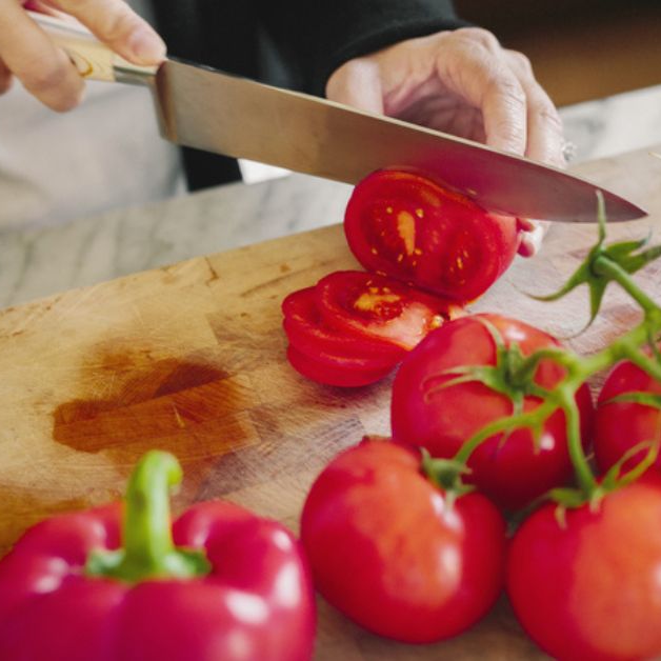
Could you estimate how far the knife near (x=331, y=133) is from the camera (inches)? It's 27.6 inches away.
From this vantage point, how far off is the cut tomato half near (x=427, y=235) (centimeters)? Approximately 69.5 centimeters.
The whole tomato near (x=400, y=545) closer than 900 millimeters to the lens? yes
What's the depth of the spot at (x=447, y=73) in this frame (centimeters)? I'd say 77.5 centimeters.
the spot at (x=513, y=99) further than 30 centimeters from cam yes
